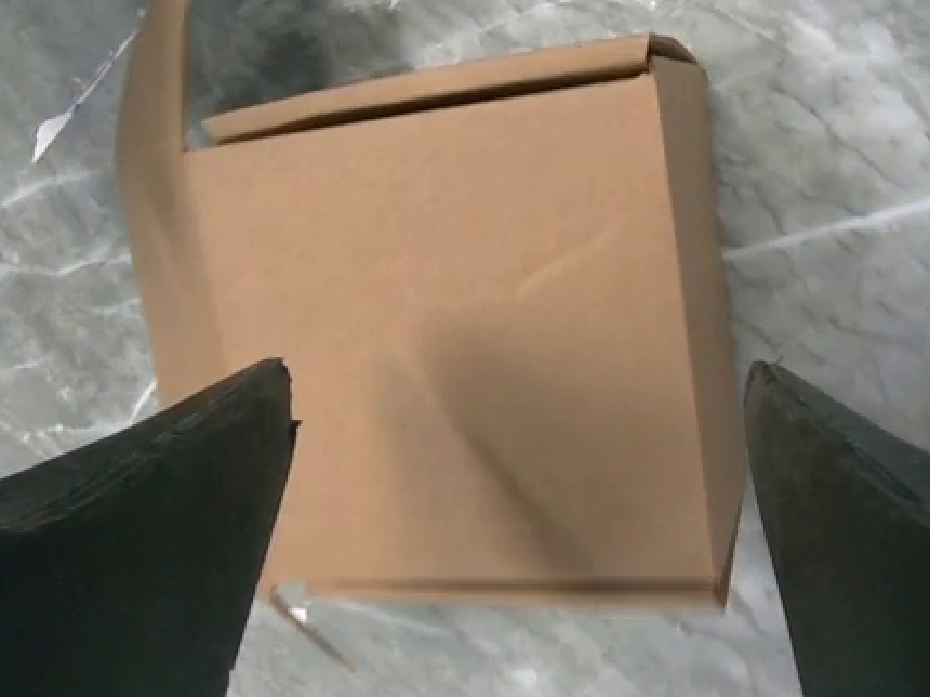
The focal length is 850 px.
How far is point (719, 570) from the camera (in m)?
0.17
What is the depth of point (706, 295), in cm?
18.8
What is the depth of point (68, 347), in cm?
28.9
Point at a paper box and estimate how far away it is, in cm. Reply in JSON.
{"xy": [455, 347], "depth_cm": 17.5}
